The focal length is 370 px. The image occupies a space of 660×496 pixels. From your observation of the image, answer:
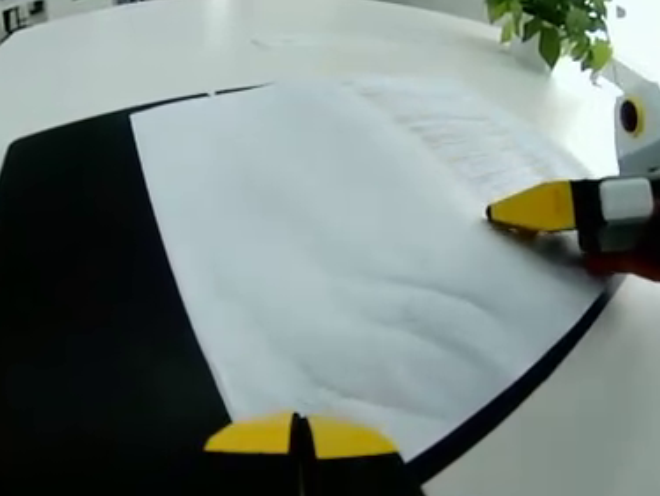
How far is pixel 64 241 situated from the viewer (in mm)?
157

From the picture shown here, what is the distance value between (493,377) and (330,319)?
3.02 inches

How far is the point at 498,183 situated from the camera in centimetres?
24.6

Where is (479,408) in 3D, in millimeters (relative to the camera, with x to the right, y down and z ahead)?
(63, 66, 134)

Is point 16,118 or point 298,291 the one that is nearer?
point 298,291

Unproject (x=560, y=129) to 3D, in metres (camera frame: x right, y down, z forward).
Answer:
(0.316, -0.158, 0.415)

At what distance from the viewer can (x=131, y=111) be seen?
259mm

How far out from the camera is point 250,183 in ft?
0.68

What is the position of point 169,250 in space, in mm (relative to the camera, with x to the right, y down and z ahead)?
(-76, 1, 165)

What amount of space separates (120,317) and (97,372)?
0.03 metres

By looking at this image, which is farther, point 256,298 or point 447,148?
point 447,148

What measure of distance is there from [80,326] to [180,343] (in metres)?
0.05

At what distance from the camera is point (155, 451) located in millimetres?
103

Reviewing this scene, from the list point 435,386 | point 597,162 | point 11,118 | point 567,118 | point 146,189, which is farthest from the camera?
point 567,118

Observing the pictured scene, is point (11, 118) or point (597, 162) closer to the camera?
point (11, 118)

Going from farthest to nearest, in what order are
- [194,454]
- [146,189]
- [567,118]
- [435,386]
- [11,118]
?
[567,118] → [11,118] → [146,189] → [435,386] → [194,454]

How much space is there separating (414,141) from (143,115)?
8.39 inches

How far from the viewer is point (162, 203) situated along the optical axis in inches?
7.36

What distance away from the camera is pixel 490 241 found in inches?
7.87

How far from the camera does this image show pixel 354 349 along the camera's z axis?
5.68 inches

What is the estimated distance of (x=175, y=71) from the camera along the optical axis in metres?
0.33

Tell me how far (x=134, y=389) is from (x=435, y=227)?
169 millimetres

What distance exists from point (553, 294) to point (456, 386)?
88mm
